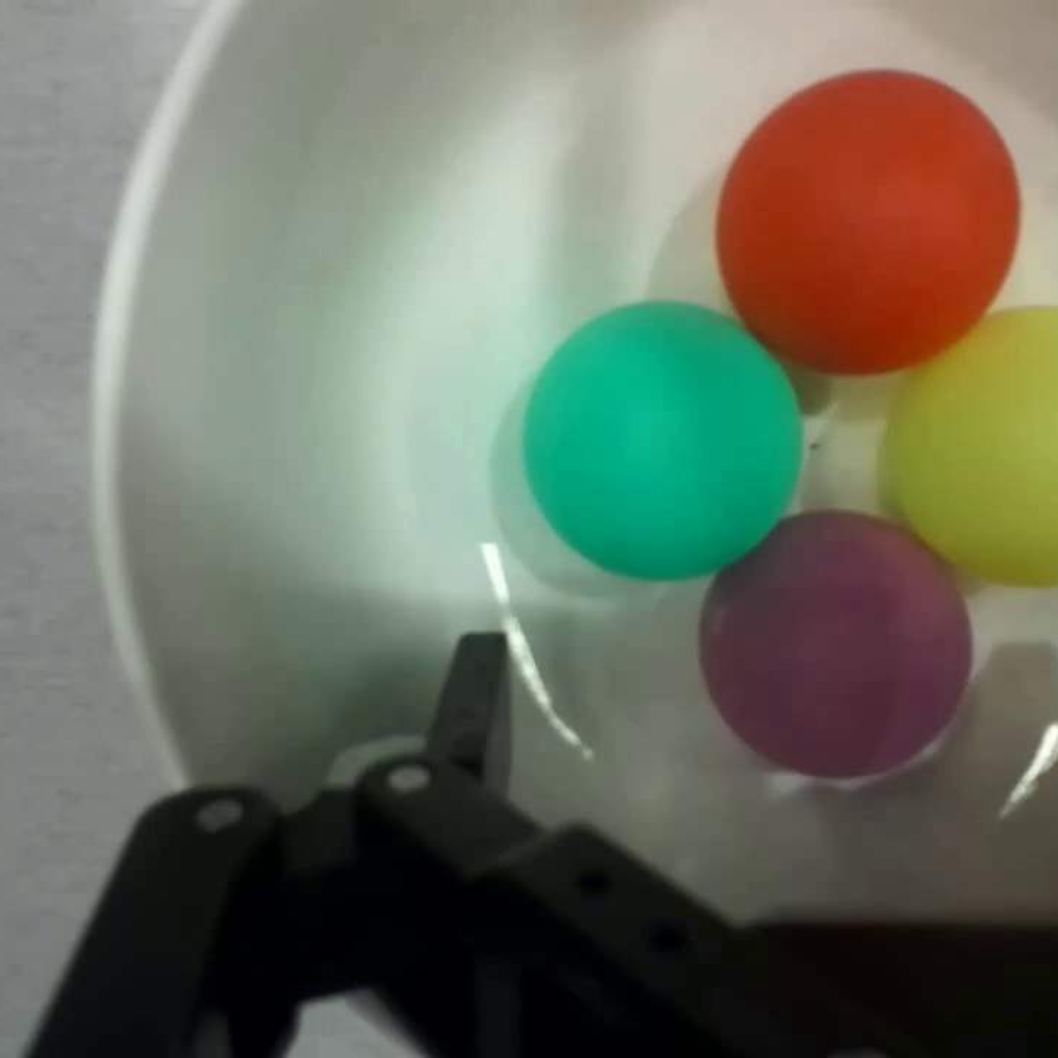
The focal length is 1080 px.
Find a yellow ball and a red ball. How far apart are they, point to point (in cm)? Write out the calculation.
Yellow ball: pixel (1038, 447), depth ~ 14.4 cm
Red ball: pixel (867, 221), depth ~ 13.4 cm
Gap in the image plane ~ 3.7 cm
Depth gap = 14.4 - 13.4 = 1.0 cm
Total distance = sqrt(gap in the image plane**2 + depth gap**2) = sqrt(3.7**2 + 1.0**2) = 3.8 cm
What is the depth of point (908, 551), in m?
0.16
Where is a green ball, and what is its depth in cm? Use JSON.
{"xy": [660, 440], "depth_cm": 14.1}
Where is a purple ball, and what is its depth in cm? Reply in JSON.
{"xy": [835, 647], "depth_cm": 15.4}
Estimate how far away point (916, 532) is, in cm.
16.0
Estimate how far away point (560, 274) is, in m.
0.16
